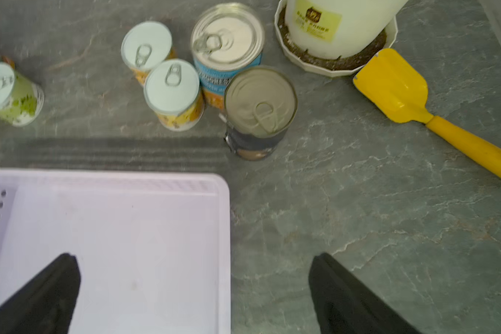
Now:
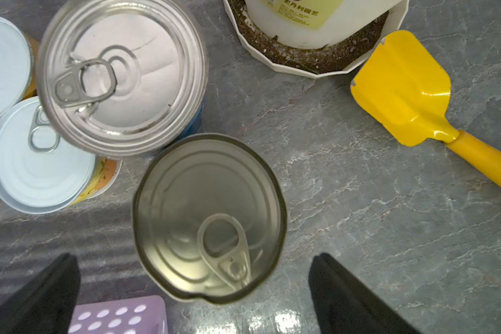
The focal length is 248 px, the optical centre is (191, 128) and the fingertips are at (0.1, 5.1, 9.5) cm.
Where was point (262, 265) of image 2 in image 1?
[283, 123]
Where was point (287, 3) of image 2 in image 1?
[311, 25]
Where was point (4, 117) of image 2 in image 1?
[154, 68]
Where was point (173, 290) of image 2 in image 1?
[240, 128]
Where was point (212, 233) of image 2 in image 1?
[260, 108]
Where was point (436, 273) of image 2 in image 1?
[418, 212]
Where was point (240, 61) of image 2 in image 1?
[283, 63]
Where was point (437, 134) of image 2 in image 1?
[418, 117]
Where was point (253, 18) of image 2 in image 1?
[293, 39]
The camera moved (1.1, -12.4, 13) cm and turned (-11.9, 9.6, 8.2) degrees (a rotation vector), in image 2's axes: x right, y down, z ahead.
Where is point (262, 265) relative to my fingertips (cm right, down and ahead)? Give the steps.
Same point in image 1: (283, 123)
Lens distortion: small
With the camera's turn undone = (283, 123) rotated by (11.9, -9.6, -8.2) degrees = (235, 62)
Shift in y = 62 - 265 = -203 px
Pixels from centre = 62 - 128 = -66 px
Depth = (focal length * move down - pixels from centre * move ahead) / shift = (248 * (-12.4) - (-66) * 13) / (-203) = (-3075.2 - (-858)) / (-203) = -2217.2 / (-203) = 10.9 cm
Right of the camera: about 3.1 cm
Down from the camera: about 5.6 cm
From the fingertips = (right, down, depth) - fingertips = (3.1, 5.6, 10.9) - (0.1, 5.1, 9.5) = (3.0, 0.5, 1.4) cm
Is that point where the fingertips would close? maybe
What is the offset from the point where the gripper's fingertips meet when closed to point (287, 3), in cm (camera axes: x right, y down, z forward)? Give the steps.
Same point in image 1: (311, 25)
Lens distortion: small, but non-square pixels can throw off triangulation
Depth: about 17.6 cm
Right of the camera: about 6.8 cm
Down from the camera: about -8.3 cm
From the fingertips = (right, down, depth) - fingertips = (6.8, -8.3, 17.6) - (0.1, 5.1, 9.5) = (6.7, -13.4, 8.1) cm
Is that point where the fingertips would close? no
